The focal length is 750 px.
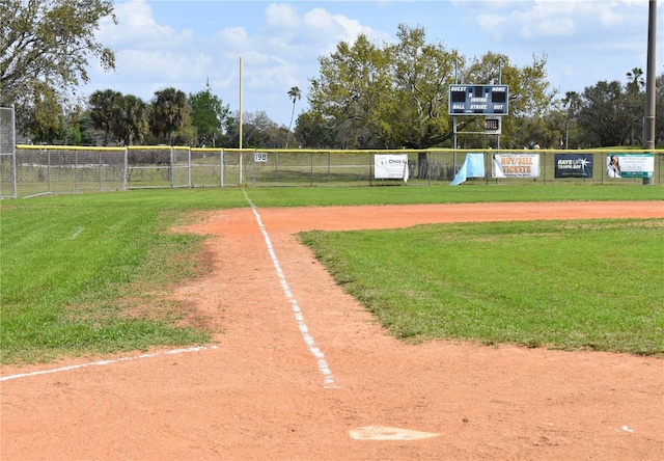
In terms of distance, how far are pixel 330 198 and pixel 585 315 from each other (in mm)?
23683

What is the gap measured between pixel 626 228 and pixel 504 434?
47.7ft

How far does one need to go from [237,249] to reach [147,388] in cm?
941

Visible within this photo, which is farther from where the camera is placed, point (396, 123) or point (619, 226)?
point (396, 123)

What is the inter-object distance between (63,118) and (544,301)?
44.8m

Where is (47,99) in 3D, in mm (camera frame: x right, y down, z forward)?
(-16993, -7831, 45000)

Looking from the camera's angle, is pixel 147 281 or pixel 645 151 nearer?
pixel 147 281

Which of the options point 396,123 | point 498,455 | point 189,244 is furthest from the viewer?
point 396,123

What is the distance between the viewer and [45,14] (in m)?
43.8

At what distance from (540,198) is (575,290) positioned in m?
21.3

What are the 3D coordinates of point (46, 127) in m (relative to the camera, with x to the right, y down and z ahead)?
(-17.73, -6.40, 46.78)

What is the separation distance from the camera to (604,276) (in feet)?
38.8

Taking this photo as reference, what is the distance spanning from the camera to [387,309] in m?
9.75

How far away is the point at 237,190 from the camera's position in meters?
40.3

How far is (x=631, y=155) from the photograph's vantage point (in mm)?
45625

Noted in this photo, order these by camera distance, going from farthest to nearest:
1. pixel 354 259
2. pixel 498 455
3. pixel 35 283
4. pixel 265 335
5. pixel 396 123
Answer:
pixel 396 123, pixel 354 259, pixel 35 283, pixel 265 335, pixel 498 455

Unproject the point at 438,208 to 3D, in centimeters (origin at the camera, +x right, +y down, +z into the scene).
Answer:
(386, -81, 2741)

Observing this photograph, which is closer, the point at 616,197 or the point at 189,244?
the point at 189,244

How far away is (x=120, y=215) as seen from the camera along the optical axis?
23516 millimetres

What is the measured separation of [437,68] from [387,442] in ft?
184

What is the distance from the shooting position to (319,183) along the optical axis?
48031mm

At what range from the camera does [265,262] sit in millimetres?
14234

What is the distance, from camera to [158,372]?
7.14 metres
